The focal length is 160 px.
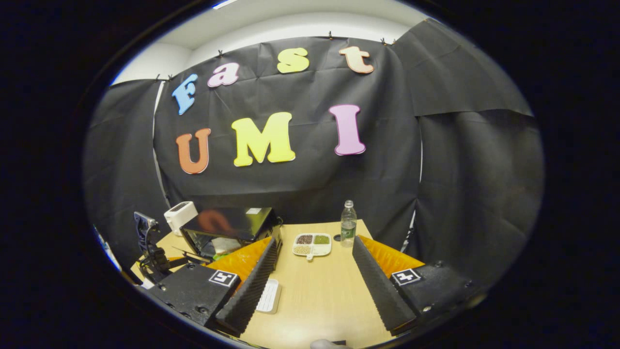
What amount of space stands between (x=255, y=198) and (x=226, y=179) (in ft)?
0.696

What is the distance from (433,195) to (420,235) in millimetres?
332

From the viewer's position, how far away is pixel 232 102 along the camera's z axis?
714 mm

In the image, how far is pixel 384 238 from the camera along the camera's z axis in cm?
89.2

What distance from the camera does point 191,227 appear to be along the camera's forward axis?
1.357ft

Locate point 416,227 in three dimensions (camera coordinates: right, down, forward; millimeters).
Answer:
(696, 372, 805)

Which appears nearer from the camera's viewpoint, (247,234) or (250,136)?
(247,234)

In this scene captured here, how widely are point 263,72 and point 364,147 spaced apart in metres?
0.767

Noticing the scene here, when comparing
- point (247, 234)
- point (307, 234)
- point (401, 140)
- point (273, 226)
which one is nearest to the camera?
point (247, 234)

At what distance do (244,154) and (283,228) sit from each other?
49.0cm

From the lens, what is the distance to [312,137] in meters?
0.764

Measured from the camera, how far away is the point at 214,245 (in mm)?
485

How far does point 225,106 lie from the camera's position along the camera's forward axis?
0.717m

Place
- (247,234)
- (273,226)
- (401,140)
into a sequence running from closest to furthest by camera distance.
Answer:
(247,234), (273,226), (401,140)

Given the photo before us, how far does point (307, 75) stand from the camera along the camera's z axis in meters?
0.688

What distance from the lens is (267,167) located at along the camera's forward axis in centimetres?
80.0

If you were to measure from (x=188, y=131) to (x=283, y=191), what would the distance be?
77.5cm

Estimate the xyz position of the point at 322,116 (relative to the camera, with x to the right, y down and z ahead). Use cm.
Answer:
(5.7, -35.8, 74.2)

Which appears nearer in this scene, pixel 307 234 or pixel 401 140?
pixel 307 234

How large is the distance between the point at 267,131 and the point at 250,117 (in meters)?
0.142

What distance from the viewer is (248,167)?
0.801 meters

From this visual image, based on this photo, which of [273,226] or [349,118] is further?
[349,118]

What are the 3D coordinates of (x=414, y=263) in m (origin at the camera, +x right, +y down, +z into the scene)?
(0.075, 0.071, 0.077)
